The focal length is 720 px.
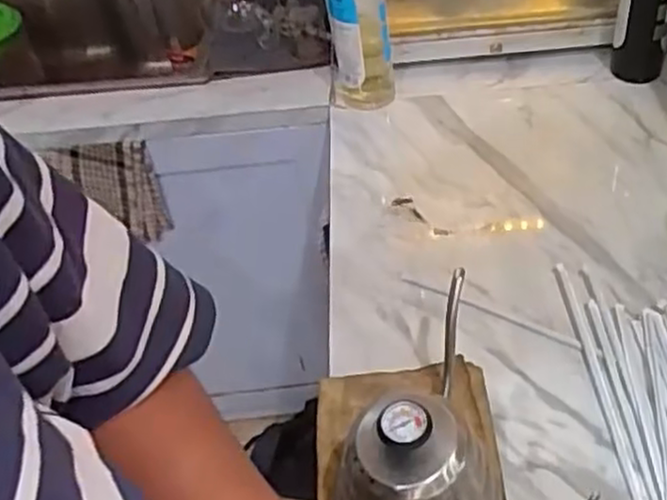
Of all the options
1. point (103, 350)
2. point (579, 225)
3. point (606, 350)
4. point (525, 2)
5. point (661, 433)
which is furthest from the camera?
point (525, 2)

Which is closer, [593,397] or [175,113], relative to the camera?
[593,397]

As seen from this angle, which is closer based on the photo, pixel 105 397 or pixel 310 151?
pixel 105 397

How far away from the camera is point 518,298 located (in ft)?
2.395

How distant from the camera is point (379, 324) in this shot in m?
0.743

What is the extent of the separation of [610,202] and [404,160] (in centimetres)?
25.6

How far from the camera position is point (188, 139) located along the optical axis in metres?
1.045

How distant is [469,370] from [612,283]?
184 mm

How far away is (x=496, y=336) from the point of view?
70.8cm

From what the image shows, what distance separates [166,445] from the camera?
0.395 meters

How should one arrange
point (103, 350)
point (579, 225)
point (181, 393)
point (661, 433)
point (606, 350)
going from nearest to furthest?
point (103, 350)
point (181, 393)
point (661, 433)
point (606, 350)
point (579, 225)

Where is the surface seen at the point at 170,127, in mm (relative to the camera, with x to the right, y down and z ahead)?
(-213, -167, 1028)

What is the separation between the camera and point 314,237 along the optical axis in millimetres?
1133

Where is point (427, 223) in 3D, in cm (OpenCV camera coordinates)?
(11.0, -3.1, 82.9)

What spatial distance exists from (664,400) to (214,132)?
0.687 metres

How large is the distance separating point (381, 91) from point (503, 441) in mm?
521

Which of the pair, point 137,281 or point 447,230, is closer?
point 137,281

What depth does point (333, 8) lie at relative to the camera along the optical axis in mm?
879

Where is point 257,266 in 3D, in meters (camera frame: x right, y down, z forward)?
(-0.113, 0.025, 1.173)

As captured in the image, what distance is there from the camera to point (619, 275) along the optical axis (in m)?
0.727

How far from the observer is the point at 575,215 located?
2.610 feet

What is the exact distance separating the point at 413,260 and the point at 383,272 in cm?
3.6

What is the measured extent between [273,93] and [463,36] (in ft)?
0.899
